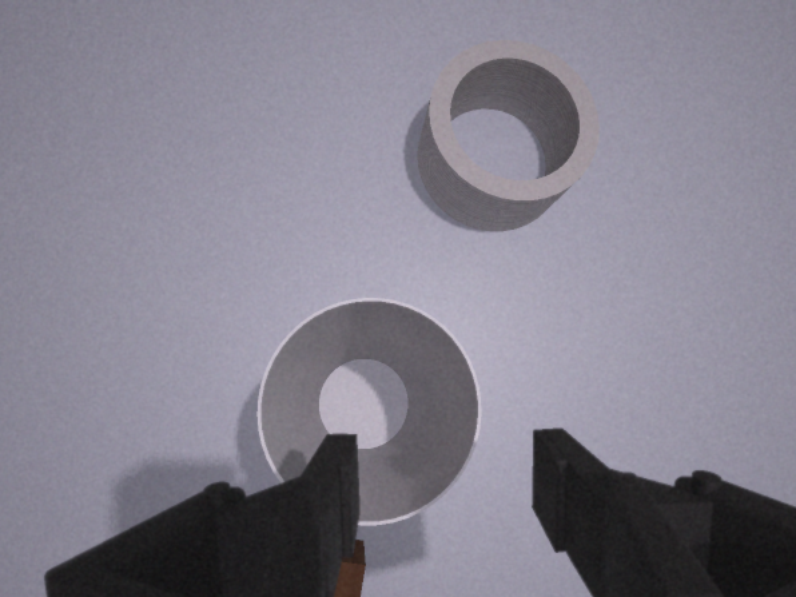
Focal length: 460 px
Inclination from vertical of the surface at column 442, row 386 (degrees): 5 degrees
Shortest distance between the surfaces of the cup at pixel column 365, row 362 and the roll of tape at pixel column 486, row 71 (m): 0.10 meters
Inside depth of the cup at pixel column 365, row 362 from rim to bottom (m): 0.12 meters
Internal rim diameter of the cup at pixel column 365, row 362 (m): 0.07 meters
